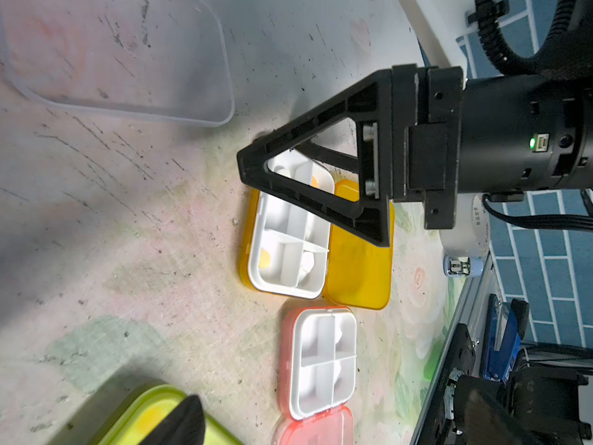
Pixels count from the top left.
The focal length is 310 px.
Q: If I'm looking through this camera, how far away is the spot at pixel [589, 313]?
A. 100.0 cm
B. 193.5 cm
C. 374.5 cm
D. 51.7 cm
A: D.
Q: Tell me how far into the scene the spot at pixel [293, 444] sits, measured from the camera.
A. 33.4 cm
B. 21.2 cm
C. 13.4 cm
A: B.
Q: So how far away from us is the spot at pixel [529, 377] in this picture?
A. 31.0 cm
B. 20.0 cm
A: A.
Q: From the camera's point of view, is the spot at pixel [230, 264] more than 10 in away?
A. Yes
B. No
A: B.
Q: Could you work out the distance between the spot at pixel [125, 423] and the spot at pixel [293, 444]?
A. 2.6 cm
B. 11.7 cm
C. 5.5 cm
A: B.
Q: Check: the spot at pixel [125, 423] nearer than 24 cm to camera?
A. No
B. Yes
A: B.
